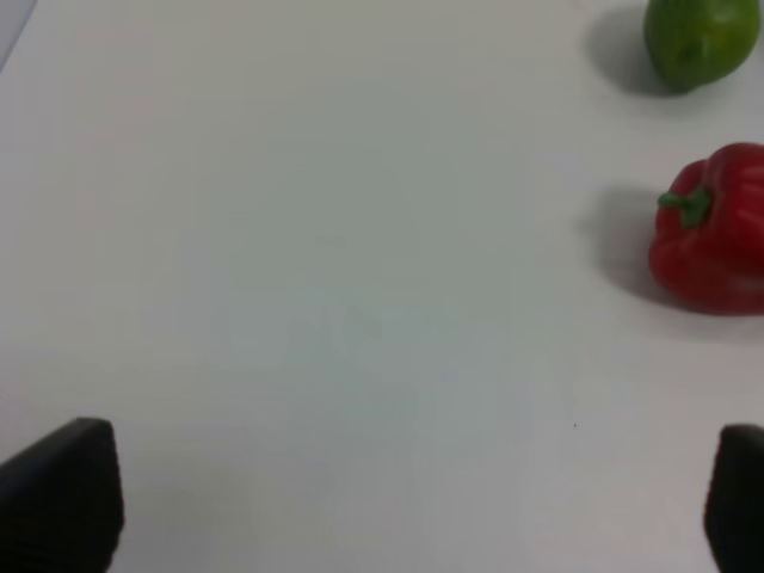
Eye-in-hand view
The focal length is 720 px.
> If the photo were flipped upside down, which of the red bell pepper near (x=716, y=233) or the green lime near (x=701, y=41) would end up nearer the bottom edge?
the green lime
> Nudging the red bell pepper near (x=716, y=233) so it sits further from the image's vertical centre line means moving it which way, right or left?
right
